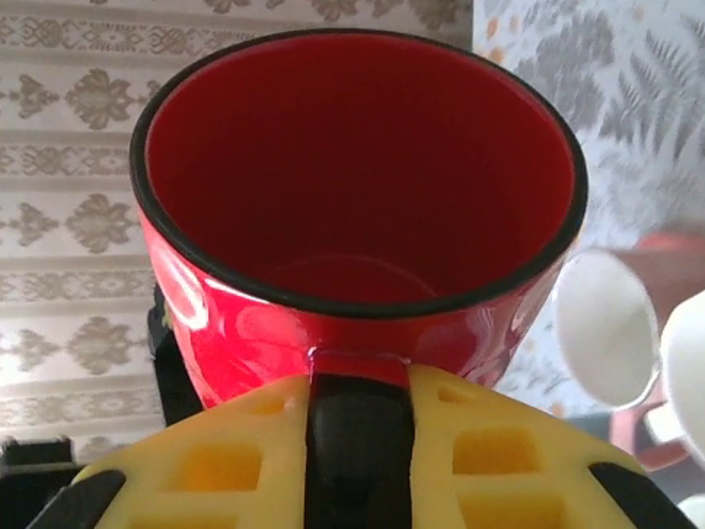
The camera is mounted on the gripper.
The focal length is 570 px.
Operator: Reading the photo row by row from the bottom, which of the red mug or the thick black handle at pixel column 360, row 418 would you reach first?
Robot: the thick black handle
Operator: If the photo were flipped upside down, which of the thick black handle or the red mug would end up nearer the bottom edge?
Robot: the red mug
